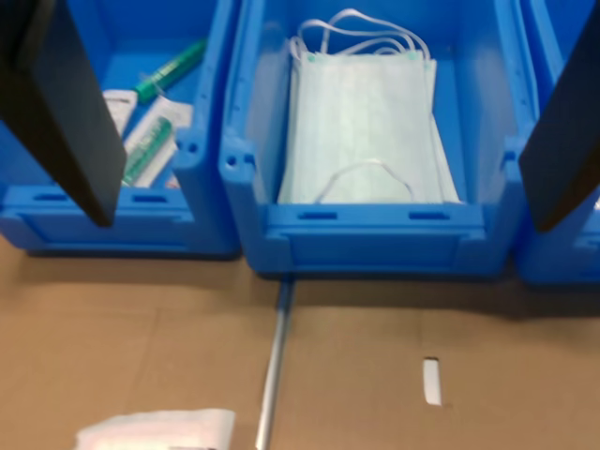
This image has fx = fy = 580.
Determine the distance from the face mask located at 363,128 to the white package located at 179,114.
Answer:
145 mm
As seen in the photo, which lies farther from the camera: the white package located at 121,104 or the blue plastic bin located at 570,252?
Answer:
The white package
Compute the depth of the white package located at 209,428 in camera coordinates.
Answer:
262 mm
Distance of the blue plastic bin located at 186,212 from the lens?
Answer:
332 mm
